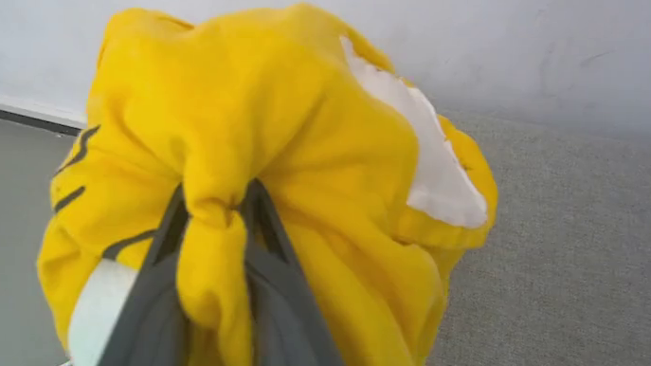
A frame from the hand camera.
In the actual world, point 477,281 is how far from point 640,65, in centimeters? I'd say 25.2 cm.
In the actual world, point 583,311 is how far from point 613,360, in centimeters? I'd say 3.2 cm.
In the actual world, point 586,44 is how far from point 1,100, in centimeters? I'd say 102.2 cm.
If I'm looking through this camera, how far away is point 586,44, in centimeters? It's about 43.8 cm away.
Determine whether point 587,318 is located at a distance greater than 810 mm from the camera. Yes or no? No
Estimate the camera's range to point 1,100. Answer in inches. Estimated at 34.9 in.
